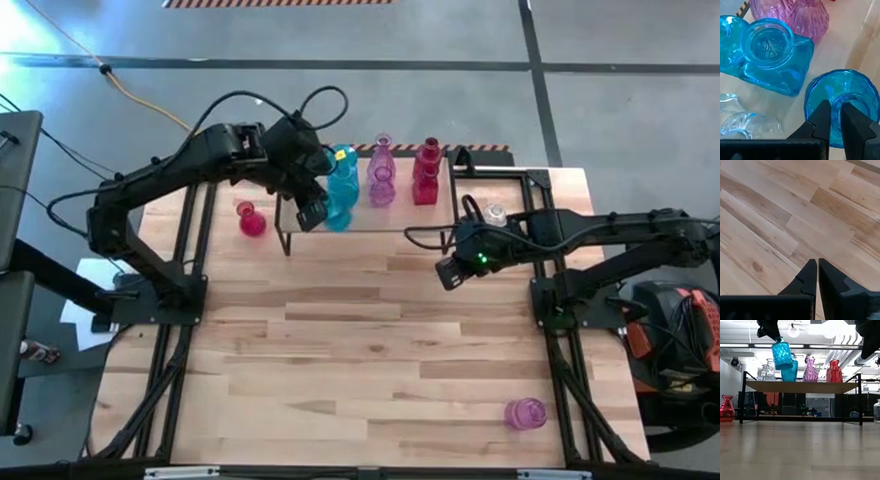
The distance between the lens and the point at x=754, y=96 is 259mm.
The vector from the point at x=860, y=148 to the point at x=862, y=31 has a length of 427mm.
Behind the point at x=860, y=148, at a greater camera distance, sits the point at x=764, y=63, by 103mm.
